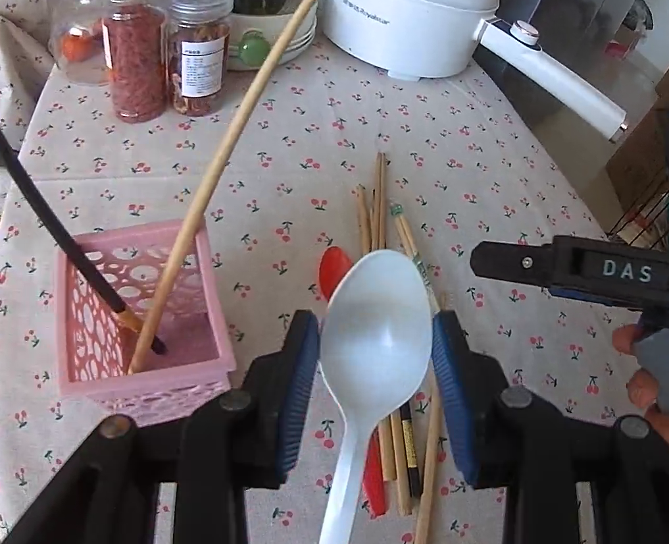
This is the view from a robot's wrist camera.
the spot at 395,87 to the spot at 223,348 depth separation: 28.6 centimeters
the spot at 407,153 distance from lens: 38.6 centimeters
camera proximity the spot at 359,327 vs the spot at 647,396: the spot at 359,327
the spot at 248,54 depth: 32.4 centimeters
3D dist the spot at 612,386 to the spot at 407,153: 29.8 centimeters
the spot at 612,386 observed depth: 28.2 centimeters
